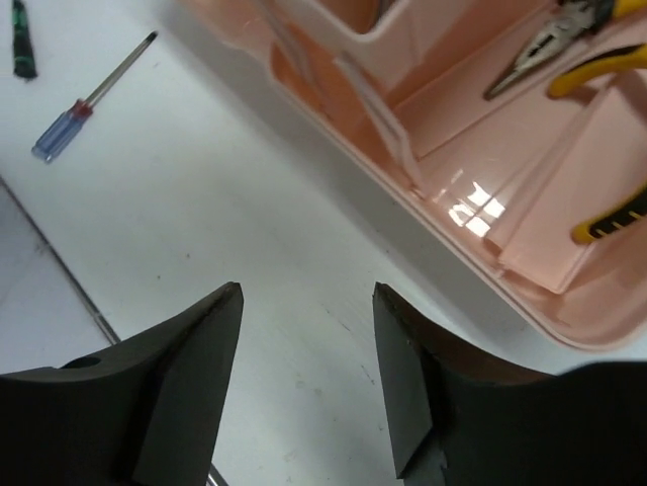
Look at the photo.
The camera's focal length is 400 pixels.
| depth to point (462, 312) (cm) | 26.8 |
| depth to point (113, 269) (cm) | 36.1 |
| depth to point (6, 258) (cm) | 40.2 |
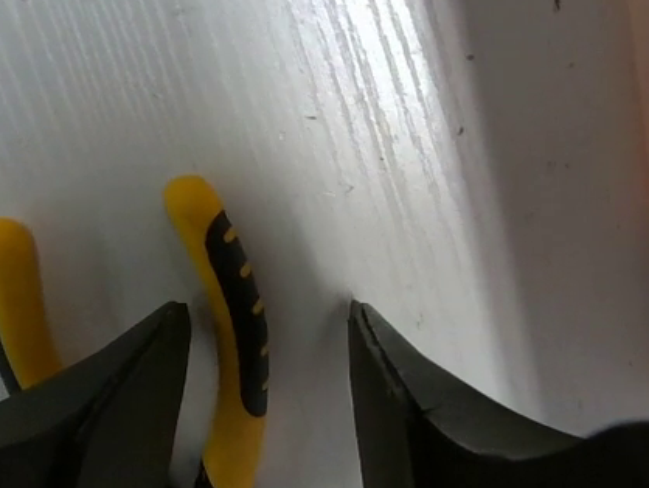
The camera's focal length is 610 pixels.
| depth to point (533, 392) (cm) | 16.5 |
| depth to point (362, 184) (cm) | 14.5 |
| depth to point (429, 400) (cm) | 8.8 |
